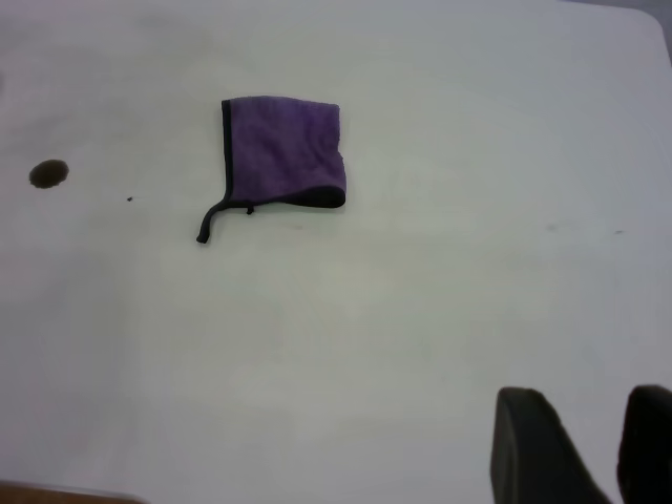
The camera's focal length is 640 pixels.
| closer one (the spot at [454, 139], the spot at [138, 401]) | spot at [138, 401] |
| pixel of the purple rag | [281, 153] |
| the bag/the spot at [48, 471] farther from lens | Not in this picture. |
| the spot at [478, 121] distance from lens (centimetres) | 62.1 |
